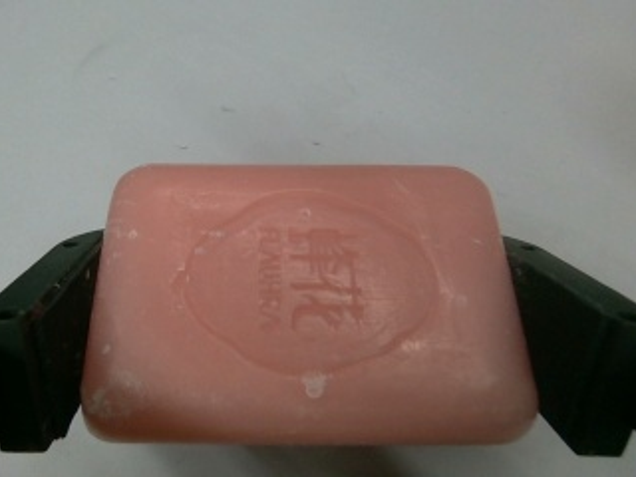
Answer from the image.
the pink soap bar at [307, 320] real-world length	8 centimeters
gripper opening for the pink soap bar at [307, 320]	5 centimeters
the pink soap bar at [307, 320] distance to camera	7 centimeters
